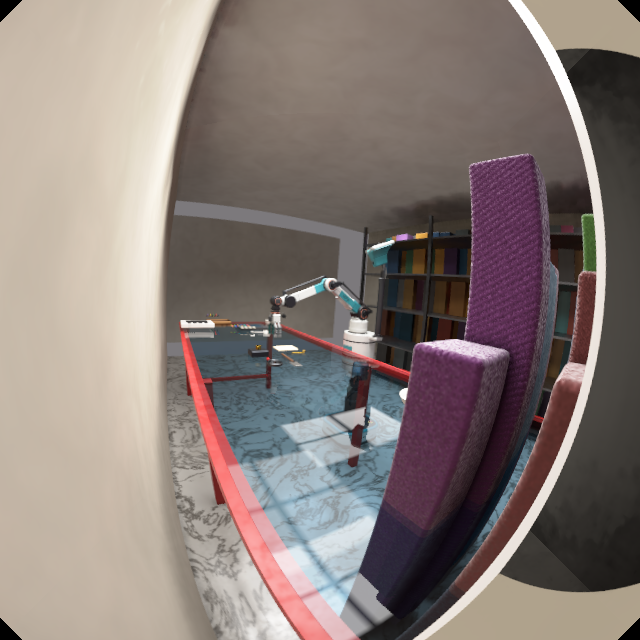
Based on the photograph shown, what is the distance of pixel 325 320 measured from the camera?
786.7 centimetres

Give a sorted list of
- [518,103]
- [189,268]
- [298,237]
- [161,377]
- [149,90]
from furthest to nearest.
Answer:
[298,237] > [189,268] > [161,377] > [518,103] > [149,90]

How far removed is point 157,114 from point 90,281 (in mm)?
588

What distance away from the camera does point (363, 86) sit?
142.0 cm

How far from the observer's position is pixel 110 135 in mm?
228

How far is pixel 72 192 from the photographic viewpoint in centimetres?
17.2

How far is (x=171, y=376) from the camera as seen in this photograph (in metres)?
3.569

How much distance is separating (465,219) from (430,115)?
3.159 m

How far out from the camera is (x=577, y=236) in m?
1.738

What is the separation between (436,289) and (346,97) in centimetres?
329.6

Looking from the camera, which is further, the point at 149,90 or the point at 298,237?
the point at 298,237

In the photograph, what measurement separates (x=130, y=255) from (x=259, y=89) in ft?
6.169

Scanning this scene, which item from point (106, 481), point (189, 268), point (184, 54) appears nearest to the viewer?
point (106, 481)

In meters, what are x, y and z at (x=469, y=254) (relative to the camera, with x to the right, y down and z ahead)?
(2.321, -1.017, 3.555)

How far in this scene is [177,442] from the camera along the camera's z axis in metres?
2.000

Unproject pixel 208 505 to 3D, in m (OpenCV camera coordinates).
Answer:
(-0.748, 1.244, 1.351)

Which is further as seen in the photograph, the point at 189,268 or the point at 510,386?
the point at 189,268

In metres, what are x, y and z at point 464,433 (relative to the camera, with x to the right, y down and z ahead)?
(0.256, 0.201, 0.388)

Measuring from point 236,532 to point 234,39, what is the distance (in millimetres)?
3062

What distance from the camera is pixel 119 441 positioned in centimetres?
37.8

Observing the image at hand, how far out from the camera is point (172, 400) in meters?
2.807

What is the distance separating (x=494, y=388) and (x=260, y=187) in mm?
4273

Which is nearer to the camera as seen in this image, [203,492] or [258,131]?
[203,492]
